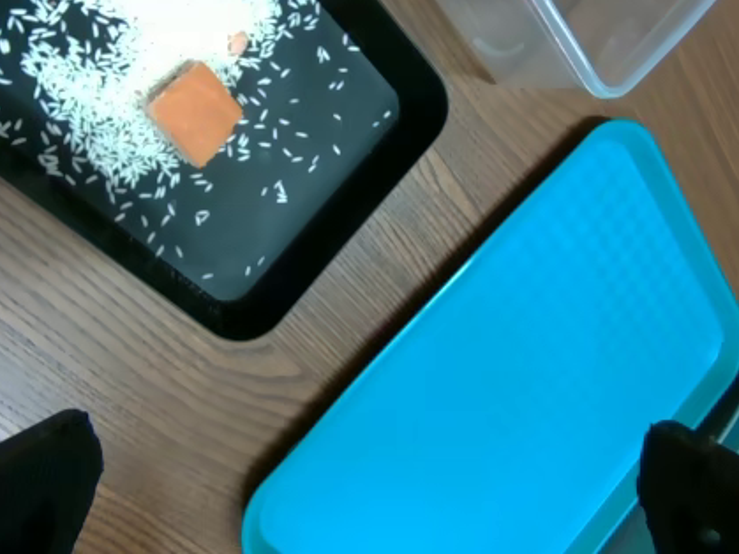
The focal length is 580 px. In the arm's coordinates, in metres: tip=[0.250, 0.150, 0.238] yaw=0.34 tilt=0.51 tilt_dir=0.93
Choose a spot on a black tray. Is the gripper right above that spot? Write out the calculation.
Black tray: pixel (233, 269)
Where the gripper would land: (181, 225)
Gap right in the image ≈ 0.028 m
Gap up in the image ≈ -0.027 m
Image right, in the arm's axes = (cos(yaw), sin(yaw)) = (cos(0.34), sin(0.34)) = (0.943, 0.333)
Image up, in the arm's axes = (-sin(yaw), cos(yaw)) = (-0.333, 0.943)
Move = gap right × image right + gap up × image up = 0.028 × (0.943, 0.333) + (-0.027) × (-0.333, 0.943) = (0.035, -0.016) m
Goal = tip + move = (0.250, 0.150) + (0.035, -0.016) = (0.285, 0.134) m
Distance to move = √(0.035² + (-0.016)²) = 0.038 m
Lined up (within 0.02 m)? 0.038 ≥ 0.02, so no
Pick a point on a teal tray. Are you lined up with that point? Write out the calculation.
Teal tray: pixel (574, 343)
Where the gripper would land: (181, 225)
Gap right in the image ≈ 0.292 m
Gap up in the image ≈ -0.111 m
Image right, in the arm's axes = (cos(yaw), sin(yaw)) = (cos(0.34), sin(0.34)) = (0.943, 0.333)
Image up, in the arm's axes = (-sin(yaw), cos(yaw)) = (-0.333, 0.943)
Move = gap right × image right + gap up × image up = 0.292 × (0.943, 0.333) + (-0.111) × (-0.333, 0.943) = (0.312, -0.007) m
Goal = tip + move = (0.250, 0.150) + (0.312, -0.007) = (0.562, 0.143) m
Distance to move = √(0.312² + (-0.007)²) = 0.312 m
Lined up (within 0.02 m)? 0.312 ≥ 0.02, so no
